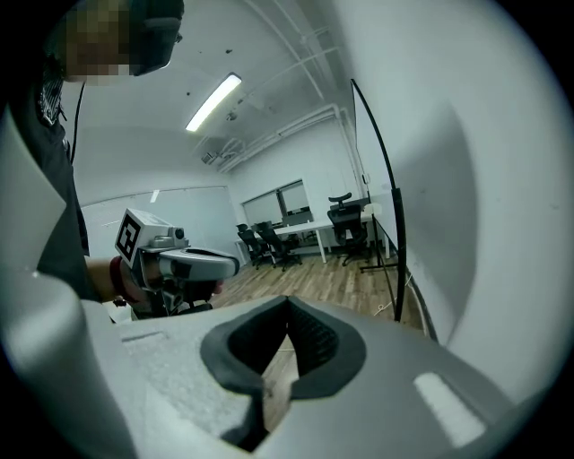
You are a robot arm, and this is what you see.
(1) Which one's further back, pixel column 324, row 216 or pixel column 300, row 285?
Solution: Pixel column 324, row 216
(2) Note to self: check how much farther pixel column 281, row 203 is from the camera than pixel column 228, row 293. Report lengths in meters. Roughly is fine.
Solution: About 1.1 m
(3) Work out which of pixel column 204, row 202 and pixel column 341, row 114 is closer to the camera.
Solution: Pixel column 341, row 114
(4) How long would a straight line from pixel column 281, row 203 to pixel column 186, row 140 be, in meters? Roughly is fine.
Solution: About 3.1 m
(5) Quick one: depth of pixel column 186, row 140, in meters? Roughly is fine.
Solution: About 2.7 m
